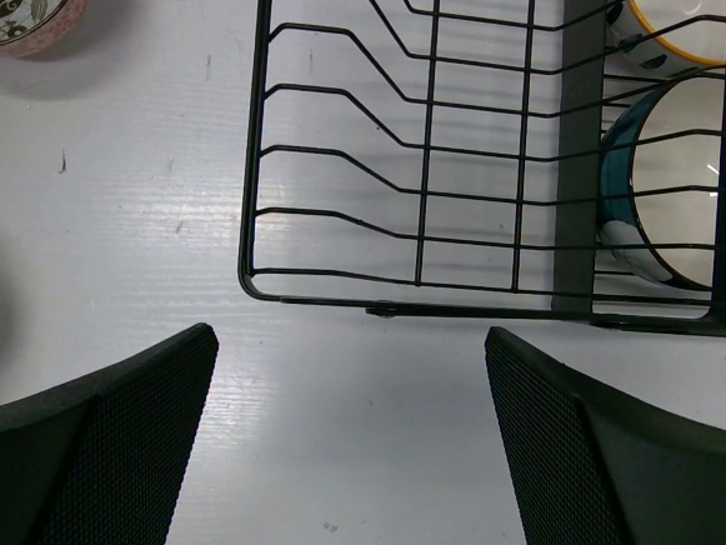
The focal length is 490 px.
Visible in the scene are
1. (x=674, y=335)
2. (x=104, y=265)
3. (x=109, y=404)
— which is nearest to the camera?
(x=109, y=404)

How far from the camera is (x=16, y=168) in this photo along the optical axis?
0.980ft

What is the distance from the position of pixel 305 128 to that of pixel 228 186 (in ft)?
0.20

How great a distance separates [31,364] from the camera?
0.980 ft

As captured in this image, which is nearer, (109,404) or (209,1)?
(109,404)

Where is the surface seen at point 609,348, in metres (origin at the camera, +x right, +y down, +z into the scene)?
(0.166, 0.051, 0.326)

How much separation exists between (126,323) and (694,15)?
1.245 ft

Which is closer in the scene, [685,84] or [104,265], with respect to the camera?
[685,84]

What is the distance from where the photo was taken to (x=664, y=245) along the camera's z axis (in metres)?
0.23

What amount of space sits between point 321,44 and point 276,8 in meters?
0.04

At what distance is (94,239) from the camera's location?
302 millimetres

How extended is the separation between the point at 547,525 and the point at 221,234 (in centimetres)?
25.7

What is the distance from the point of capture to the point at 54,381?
30.0cm

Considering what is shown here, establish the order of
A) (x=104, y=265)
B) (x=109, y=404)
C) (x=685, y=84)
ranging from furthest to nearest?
(x=104, y=265), (x=685, y=84), (x=109, y=404)

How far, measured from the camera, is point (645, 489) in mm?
63

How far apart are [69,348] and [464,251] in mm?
255

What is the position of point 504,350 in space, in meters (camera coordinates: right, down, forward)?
(0.038, 0.021, 0.131)

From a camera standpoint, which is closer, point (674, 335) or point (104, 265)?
point (104, 265)

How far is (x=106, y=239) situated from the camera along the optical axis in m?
0.30

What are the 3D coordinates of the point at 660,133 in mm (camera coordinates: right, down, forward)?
(149, -70, 242)

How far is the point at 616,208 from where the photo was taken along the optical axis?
0.24 metres

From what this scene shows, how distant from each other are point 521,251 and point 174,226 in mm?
224

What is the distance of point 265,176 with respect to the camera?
310mm
